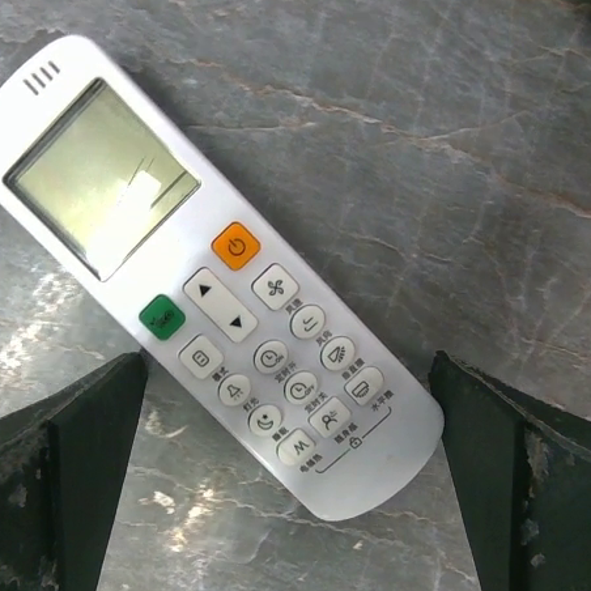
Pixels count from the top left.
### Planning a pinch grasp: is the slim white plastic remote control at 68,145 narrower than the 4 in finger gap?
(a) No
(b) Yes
b

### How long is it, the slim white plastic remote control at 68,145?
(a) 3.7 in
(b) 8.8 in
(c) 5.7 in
c

